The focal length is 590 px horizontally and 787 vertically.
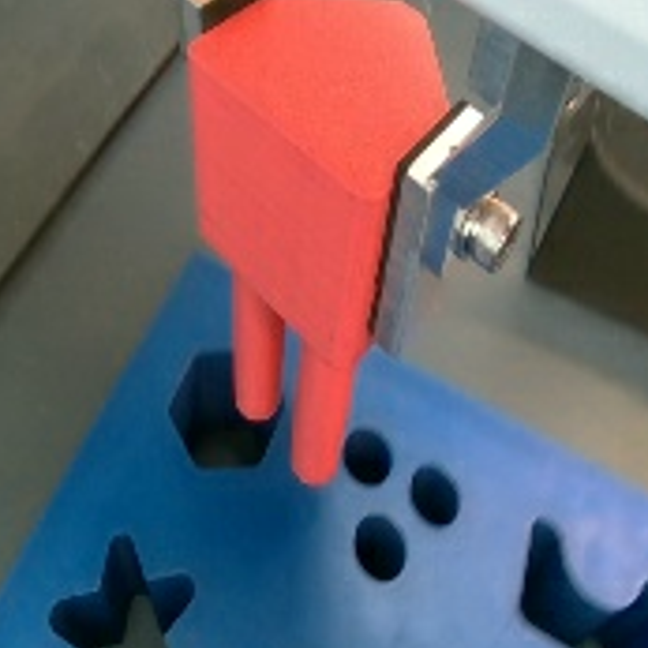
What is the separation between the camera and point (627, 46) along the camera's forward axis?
68 millimetres

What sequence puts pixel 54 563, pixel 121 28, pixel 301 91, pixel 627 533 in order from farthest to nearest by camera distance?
pixel 121 28 > pixel 627 533 > pixel 54 563 > pixel 301 91

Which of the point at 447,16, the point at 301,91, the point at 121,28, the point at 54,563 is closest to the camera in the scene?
the point at 301,91

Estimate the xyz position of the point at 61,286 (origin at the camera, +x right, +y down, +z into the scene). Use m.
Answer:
(-0.139, -0.015, 0.301)

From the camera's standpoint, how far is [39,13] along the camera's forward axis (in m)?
0.311

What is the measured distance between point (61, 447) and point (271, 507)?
0.115 metres

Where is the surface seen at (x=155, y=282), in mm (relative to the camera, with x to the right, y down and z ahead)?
(-91, -17, 310)

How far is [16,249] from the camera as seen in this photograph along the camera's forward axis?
30.5 centimetres

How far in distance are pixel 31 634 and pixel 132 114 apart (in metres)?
0.261

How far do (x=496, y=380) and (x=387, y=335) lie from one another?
19.3 cm

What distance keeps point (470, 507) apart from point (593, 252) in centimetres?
15.3

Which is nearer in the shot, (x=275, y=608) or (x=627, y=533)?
(x=275, y=608)

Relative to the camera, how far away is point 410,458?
0.736 ft

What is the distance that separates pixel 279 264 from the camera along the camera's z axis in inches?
5.33

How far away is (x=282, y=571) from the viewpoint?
19.8 centimetres

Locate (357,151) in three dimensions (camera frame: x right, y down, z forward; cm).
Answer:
(0.6, -2.5, 11.7)

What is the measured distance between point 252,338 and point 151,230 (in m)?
0.175

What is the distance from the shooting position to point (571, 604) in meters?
0.217

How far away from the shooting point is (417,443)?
227mm

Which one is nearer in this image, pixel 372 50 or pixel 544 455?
pixel 372 50

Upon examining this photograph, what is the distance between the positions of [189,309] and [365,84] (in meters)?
0.137

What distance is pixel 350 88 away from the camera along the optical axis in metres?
0.127
